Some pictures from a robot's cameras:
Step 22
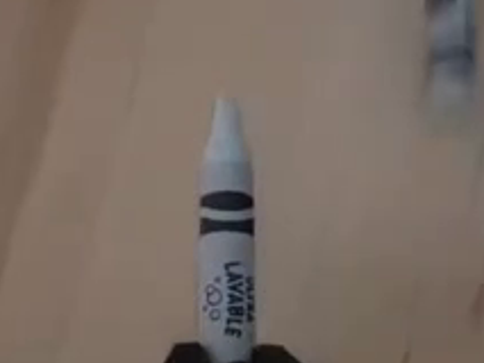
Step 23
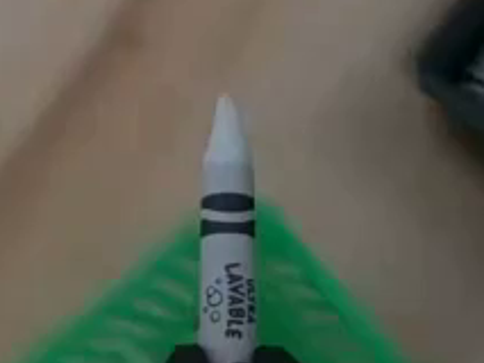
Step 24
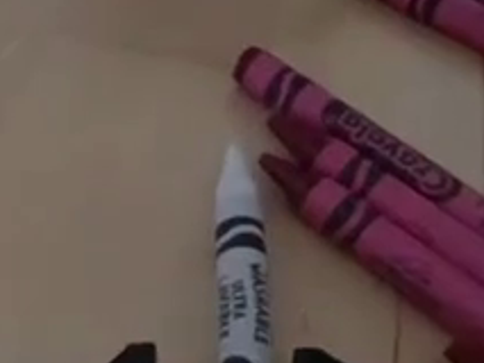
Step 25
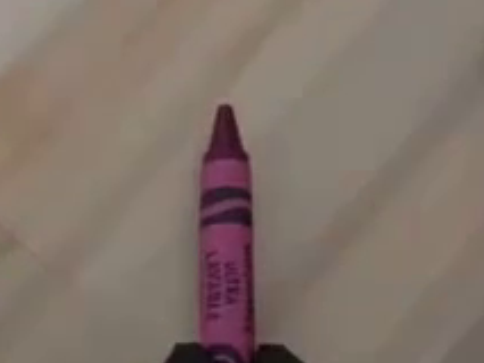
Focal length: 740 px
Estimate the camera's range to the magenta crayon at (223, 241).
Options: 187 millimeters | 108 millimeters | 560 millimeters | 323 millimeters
108 millimeters

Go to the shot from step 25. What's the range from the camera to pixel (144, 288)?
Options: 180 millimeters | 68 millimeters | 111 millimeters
111 millimeters

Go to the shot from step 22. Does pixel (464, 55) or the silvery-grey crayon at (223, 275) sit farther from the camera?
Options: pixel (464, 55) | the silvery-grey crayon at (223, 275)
pixel (464, 55)

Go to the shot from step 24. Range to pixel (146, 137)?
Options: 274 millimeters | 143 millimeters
143 millimeters

